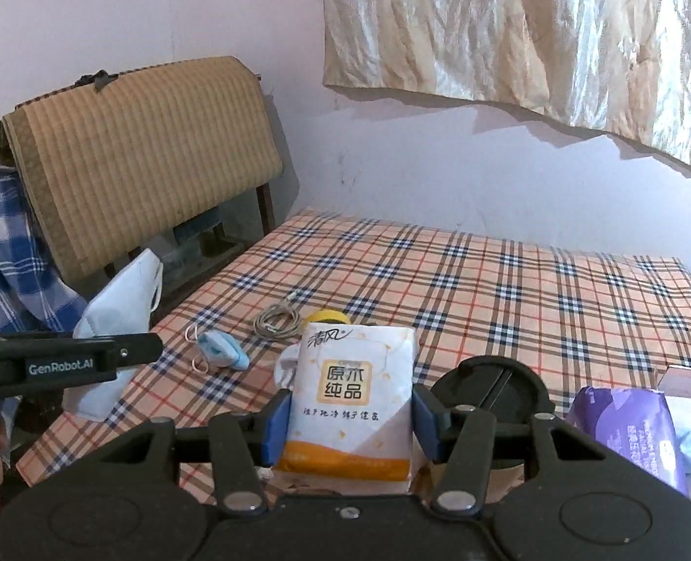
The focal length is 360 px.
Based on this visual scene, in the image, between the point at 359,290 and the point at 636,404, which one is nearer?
the point at 636,404

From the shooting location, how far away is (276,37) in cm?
105.3

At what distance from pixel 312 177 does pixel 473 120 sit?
1.997ft

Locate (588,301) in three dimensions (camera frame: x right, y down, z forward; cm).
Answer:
(37.0, 2.5, 46.7)

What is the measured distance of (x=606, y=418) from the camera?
222mm

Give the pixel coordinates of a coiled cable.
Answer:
(279,324)

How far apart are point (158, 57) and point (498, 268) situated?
1.639 metres

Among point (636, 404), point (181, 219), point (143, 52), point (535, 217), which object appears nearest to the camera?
point (636, 404)

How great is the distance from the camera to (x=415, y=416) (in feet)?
0.390

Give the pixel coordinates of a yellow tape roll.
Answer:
(328, 315)

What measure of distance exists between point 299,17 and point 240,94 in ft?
1.167

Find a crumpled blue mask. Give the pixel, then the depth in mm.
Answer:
(223, 351), 398 mm

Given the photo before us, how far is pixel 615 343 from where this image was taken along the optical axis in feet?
1.276

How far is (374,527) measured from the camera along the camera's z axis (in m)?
0.048

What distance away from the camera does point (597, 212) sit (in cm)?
89.2

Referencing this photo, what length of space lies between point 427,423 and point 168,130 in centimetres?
96.7

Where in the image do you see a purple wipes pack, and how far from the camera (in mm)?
[627, 434], 202 mm

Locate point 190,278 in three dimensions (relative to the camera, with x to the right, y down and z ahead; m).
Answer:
(-0.592, -0.015, 1.315)

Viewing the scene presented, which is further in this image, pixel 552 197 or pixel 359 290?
pixel 552 197

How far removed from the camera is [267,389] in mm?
392

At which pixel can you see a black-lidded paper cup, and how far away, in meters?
[492,385], 0.216 meters

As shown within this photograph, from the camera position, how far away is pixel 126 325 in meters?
0.183
